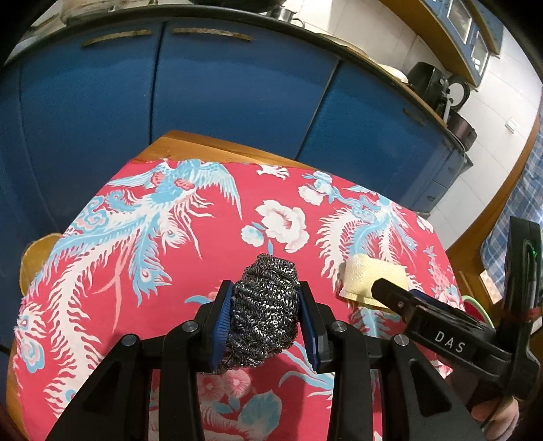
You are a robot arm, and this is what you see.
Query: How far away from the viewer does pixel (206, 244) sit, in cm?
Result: 18.3 cm
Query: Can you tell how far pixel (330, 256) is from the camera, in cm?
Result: 21.4 cm
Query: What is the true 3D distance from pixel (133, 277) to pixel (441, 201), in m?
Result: 1.647 m
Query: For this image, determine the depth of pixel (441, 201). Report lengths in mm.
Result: 1078 mm
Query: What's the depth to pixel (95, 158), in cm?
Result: 33.6 cm
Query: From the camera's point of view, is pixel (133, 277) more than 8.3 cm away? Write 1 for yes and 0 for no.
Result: 1
